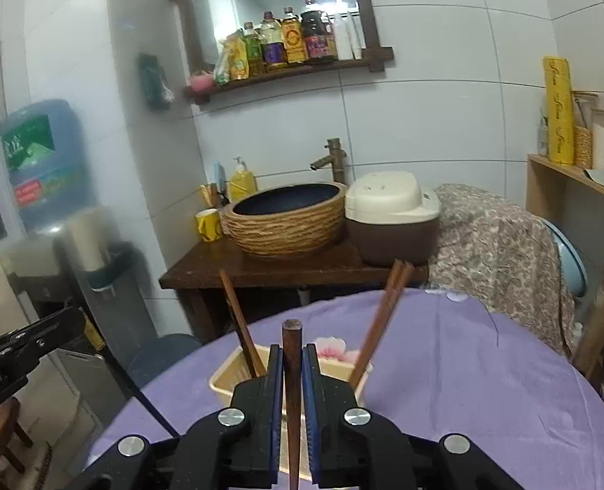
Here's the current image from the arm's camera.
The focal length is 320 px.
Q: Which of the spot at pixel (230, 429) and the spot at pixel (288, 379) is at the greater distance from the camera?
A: the spot at pixel (288, 379)
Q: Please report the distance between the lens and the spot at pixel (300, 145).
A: 1155mm
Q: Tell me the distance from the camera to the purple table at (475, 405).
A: 355mm
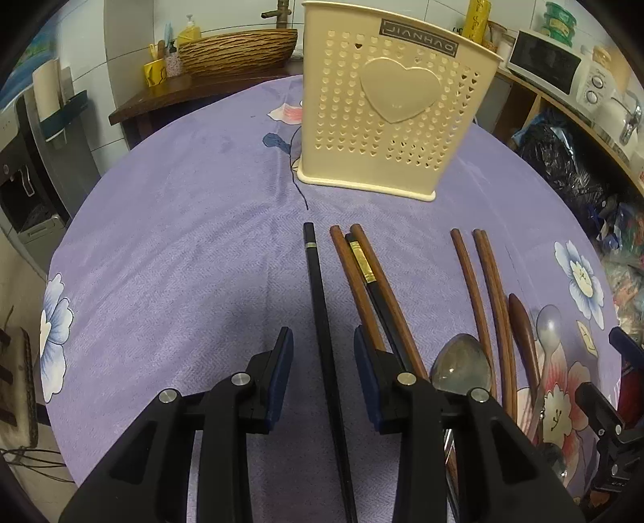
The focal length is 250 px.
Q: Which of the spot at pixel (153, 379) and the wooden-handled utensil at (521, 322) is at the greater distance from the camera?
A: the wooden-handled utensil at (521, 322)
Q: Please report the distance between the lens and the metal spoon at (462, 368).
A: 119mm
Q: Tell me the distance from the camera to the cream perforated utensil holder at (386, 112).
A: 145mm
